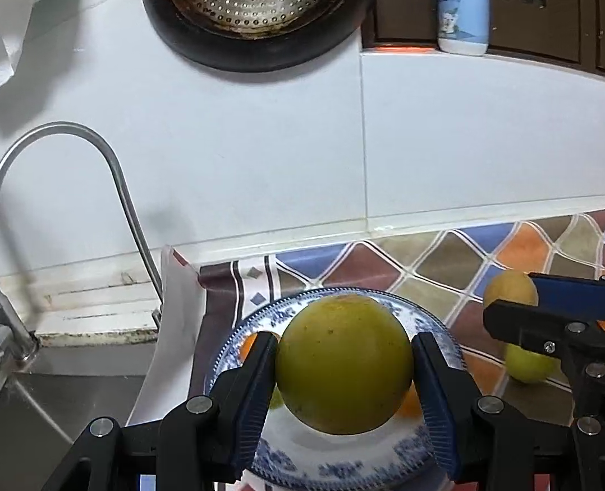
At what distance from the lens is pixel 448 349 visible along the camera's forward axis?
0.892 ft

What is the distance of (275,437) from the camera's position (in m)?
0.23

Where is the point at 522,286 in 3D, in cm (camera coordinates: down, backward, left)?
(1.8, -12.9, -9.6)

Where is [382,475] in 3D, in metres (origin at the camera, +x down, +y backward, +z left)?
(0.152, -0.187, -0.048)

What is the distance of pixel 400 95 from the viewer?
1.064 ft

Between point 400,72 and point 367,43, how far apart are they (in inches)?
2.97

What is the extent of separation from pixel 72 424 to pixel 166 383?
148mm

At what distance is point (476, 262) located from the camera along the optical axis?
1.255 feet

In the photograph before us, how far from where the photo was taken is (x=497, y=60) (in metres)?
0.30

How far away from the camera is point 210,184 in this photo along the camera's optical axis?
36.5cm

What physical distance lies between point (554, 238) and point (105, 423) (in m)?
0.50

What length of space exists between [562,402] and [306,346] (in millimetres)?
258

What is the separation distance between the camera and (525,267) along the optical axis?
0.37 m

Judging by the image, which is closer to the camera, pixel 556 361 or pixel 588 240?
pixel 556 361

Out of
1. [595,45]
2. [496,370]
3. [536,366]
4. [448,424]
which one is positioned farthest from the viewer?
[595,45]

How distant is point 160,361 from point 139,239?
108mm

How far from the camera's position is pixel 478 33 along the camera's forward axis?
292 millimetres

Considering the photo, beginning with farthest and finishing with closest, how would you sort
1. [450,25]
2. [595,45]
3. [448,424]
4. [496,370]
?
[595,45] > [450,25] > [496,370] > [448,424]

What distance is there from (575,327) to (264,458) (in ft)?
0.69

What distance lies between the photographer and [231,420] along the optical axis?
7.4 centimetres

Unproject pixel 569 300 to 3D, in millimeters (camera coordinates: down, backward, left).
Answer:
(26, -124, -124)

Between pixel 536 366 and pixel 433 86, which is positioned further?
pixel 433 86

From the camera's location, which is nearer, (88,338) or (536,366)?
(536,366)
